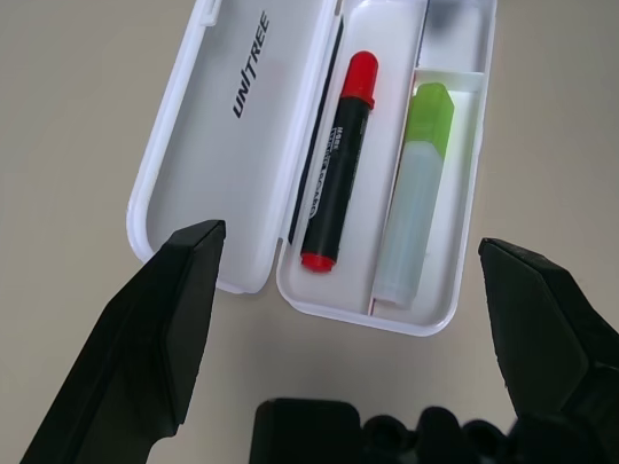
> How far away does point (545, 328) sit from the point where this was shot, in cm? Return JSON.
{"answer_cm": 8.8}
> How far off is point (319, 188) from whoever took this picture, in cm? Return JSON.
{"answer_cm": 23.0}
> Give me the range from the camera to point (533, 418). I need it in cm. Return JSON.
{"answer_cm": 6.4}
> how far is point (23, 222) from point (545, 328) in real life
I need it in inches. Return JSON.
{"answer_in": 11.6}
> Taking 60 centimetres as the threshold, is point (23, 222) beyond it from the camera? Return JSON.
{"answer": false}
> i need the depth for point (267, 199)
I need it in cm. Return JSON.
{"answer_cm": 22.0}
